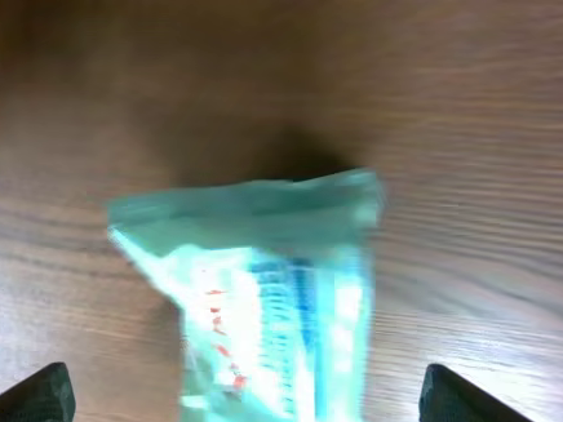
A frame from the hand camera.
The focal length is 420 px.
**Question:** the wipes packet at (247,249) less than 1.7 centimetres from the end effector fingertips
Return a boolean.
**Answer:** false

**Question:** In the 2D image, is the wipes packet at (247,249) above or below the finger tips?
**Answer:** above

